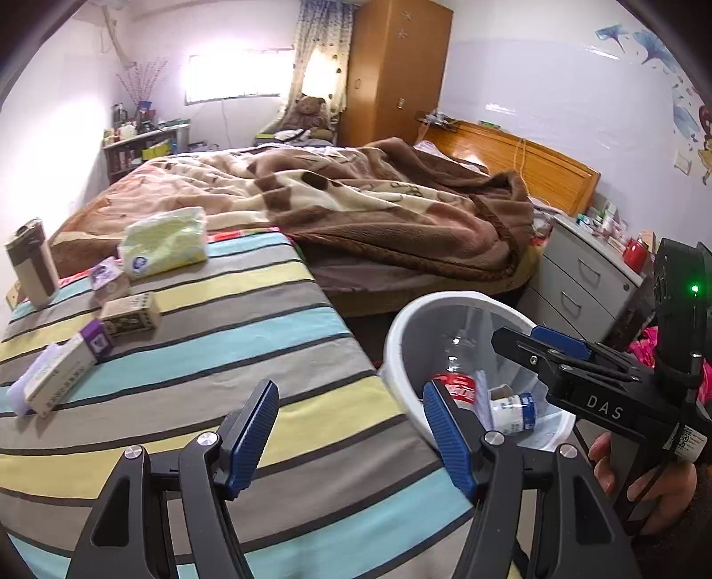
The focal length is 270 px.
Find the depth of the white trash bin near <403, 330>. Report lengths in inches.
11.0in

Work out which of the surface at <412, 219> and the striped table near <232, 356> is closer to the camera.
the striped table near <232, 356>

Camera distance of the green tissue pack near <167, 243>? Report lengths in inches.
12.1in

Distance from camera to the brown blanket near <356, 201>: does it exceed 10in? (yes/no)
yes

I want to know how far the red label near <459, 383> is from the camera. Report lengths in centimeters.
28.1cm

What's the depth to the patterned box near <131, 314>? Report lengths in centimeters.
21.8cm

